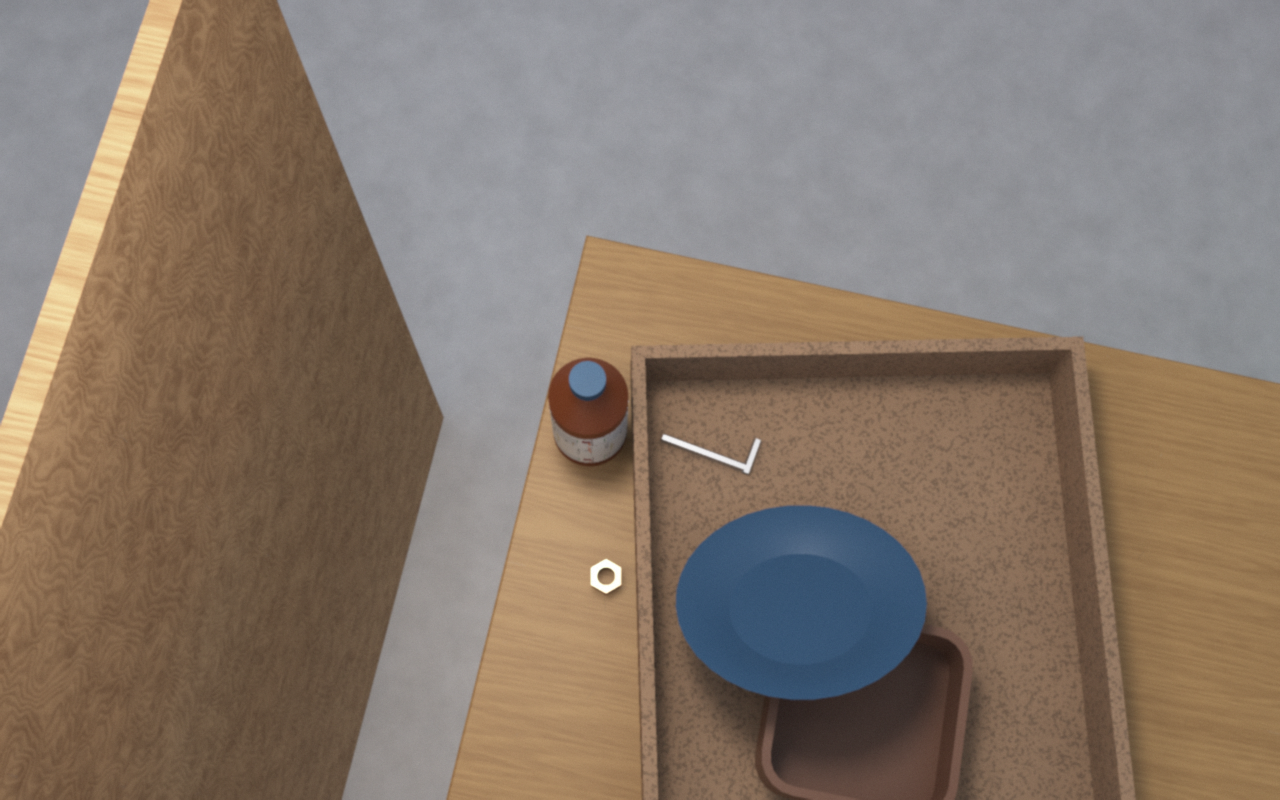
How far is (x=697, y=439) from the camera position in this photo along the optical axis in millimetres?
1387

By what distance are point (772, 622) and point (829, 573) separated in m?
0.07

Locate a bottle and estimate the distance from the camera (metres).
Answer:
(589, 411), 1.254 metres

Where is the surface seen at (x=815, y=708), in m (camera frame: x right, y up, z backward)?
(0.152, -0.268, -1.320)

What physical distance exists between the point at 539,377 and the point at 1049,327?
79.7 centimetres

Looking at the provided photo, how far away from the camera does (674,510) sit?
1368 mm

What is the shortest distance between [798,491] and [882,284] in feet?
3.50

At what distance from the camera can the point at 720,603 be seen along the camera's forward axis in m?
1.29

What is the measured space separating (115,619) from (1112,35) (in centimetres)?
198.0

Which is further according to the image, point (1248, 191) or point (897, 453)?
point (1248, 191)

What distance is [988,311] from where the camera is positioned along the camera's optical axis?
93.47 inches

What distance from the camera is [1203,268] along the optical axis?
2.40 m

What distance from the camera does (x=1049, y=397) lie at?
1404 millimetres

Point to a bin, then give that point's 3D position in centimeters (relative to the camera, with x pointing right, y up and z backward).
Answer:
(875, 732), at (20.4, -28.8, -131.5)

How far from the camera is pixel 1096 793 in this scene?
4.261ft

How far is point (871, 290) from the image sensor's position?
2.38m

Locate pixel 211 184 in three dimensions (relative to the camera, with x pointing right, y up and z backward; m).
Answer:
(-0.310, 0.156, -1.100)

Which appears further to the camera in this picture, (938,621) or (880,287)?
(880,287)

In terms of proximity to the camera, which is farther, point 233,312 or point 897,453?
point 897,453
